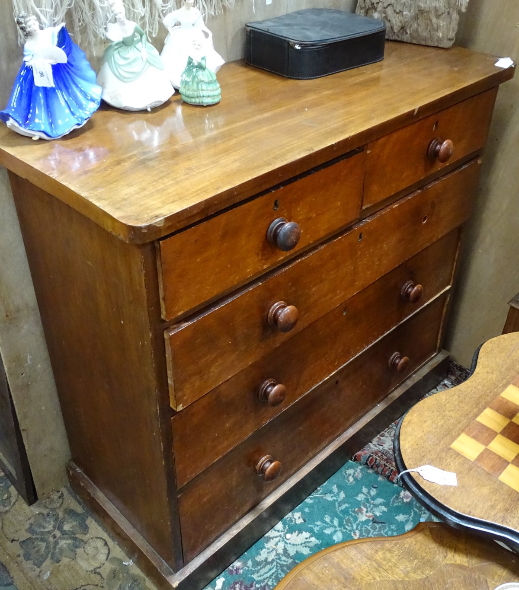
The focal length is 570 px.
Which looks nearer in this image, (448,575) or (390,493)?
(448,575)

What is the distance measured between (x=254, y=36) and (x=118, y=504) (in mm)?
1071

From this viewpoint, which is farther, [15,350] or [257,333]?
[15,350]

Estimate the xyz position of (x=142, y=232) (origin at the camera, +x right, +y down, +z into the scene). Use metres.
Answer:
(-0.15, -0.08, 0.73)

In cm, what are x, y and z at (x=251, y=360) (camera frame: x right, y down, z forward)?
(-1, 12, 103)

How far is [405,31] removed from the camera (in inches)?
54.8

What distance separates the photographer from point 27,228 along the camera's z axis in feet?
3.48

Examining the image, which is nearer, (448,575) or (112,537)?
(448,575)

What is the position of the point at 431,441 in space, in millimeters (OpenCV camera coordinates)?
(265, 226, 885)

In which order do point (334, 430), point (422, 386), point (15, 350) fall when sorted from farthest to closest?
point (422, 386), point (334, 430), point (15, 350)

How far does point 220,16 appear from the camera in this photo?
1.23 metres

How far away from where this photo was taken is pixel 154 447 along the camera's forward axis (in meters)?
1.00

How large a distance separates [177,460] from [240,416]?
5.8 inches

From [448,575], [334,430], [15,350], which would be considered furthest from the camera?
[334,430]

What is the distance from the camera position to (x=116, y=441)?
3.76 ft

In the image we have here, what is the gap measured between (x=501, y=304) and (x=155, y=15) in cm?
119

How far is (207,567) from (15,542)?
0.48m

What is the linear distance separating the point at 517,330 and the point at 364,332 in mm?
394

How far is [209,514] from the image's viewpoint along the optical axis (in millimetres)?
1170

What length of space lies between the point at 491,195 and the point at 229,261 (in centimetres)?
98

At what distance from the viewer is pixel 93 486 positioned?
1.38 m

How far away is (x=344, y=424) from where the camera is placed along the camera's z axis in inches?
58.2

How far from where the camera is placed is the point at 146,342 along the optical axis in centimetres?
87
